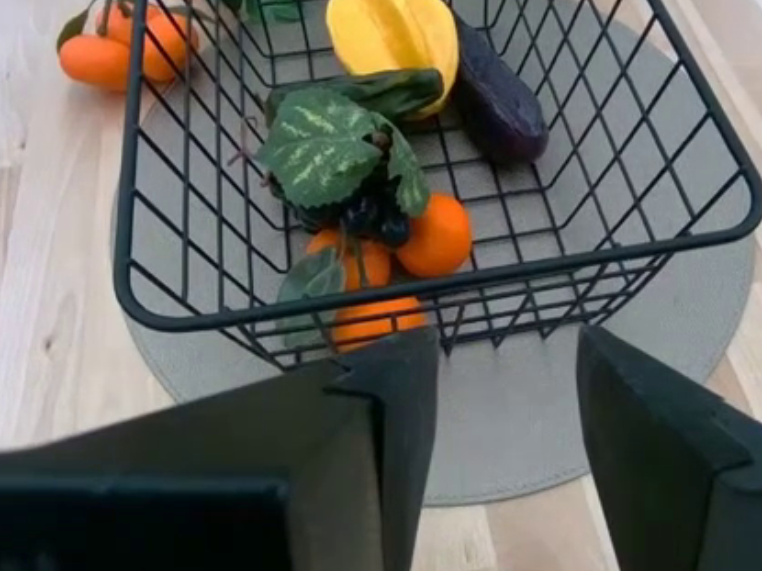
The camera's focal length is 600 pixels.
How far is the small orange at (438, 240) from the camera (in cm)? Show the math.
True size ~ 3.8 cm
Edge pixels: (414, 273), (464, 207)
Apparent size = sqrt((464 - 414)**2 + (273 - 207)**2) = 83 px
Distance from the camera = focal length * true size / apparent size = 600 * 3.8 / 83 = 27.5 cm
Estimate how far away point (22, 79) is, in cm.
40.1
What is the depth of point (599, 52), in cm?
40.1
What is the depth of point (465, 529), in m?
0.250
